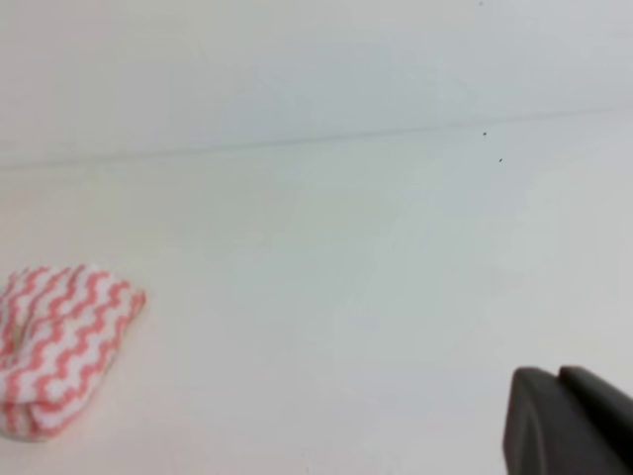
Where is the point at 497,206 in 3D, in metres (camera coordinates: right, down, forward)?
(0.147, -0.038, 0.464)

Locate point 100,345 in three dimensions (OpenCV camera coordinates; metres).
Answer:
(-0.119, 0.053, 0.351)

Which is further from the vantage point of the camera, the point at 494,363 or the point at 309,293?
the point at 309,293

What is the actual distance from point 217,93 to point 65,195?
156 mm

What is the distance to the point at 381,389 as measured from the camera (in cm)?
32.6

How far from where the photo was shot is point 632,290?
1.242ft

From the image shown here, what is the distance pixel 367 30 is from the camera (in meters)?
0.51

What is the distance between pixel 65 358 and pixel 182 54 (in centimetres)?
29.0

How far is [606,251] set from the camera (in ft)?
1.35

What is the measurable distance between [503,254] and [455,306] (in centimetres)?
6.7

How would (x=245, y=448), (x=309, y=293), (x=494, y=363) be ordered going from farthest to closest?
(x=309, y=293)
(x=494, y=363)
(x=245, y=448)

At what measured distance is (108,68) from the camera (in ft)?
1.69

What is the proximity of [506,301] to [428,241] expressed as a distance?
7.6 cm

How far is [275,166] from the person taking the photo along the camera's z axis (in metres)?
0.53

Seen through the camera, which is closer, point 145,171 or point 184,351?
point 184,351

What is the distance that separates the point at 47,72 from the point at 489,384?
16.87 inches

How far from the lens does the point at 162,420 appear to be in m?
0.32

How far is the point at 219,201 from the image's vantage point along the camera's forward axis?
19.29 inches

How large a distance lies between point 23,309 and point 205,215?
154 mm

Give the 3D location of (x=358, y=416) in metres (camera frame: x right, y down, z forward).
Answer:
(0.027, 0.083, 0.313)

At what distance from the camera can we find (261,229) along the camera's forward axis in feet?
1.49

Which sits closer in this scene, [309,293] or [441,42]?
[309,293]

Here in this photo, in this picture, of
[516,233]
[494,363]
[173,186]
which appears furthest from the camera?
[173,186]
